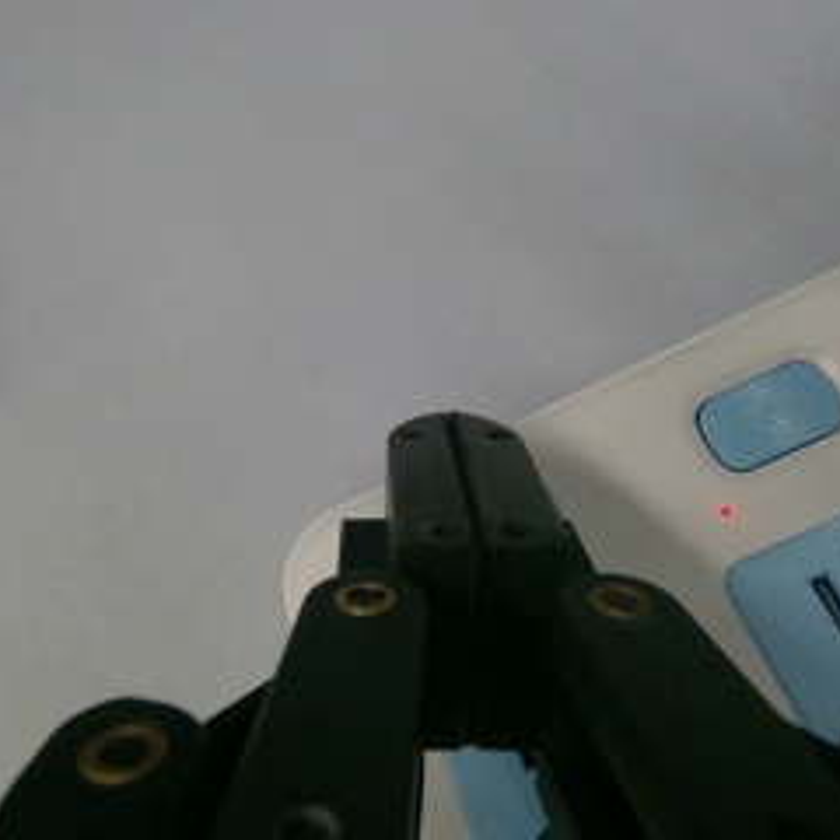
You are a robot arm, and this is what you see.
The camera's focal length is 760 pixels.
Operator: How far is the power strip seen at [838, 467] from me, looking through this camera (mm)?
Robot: 98
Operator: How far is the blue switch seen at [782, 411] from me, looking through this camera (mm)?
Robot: 102
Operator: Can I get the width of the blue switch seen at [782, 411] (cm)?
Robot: 1.1
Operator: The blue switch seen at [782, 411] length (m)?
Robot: 0.018
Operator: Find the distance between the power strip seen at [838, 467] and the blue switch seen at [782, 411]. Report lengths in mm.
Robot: 10
